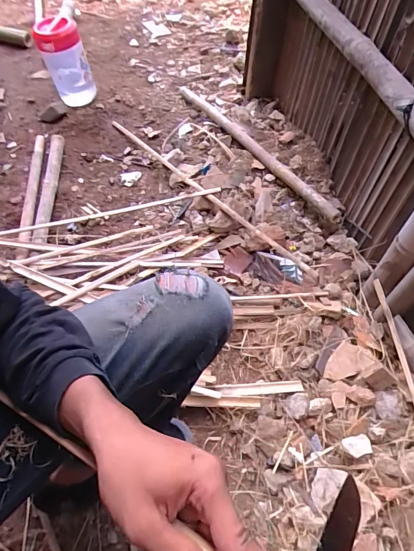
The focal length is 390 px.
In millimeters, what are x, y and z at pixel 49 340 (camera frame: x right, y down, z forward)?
(-157, 65, 385)

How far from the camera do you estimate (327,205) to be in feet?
3.345

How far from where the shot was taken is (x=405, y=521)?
0.673m

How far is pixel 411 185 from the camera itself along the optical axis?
0.876 metres

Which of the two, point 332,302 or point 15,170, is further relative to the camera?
point 15,170

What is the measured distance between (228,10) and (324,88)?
1.415 m

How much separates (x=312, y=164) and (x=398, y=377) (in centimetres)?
67.5

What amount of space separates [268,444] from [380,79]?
31.08 inches

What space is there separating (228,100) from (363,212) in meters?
0.829

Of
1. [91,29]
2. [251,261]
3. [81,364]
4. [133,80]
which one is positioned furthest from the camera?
[91,29]

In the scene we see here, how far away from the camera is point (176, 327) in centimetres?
44.3

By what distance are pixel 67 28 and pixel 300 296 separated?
4.213 ft

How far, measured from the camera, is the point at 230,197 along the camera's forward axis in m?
1.151

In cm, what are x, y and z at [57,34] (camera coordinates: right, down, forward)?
(-53.6, -86.8, 138.9)

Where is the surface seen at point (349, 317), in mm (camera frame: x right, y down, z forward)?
(333, 98, 904)

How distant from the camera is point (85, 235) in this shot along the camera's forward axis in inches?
44.72

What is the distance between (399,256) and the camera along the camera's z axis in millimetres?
818

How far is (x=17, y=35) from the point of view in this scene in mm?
1848

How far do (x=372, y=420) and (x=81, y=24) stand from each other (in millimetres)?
2440

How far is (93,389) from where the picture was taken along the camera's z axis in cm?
33.2

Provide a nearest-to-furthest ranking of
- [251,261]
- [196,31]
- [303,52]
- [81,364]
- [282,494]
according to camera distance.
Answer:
1. [81,364]
2. [282,494]
3. [251,261]
4. [303,52]
5. [196,31]

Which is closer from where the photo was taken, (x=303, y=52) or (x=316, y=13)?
(x=316, y=13)

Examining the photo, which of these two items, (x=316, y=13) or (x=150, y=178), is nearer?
(x=316, y=13)
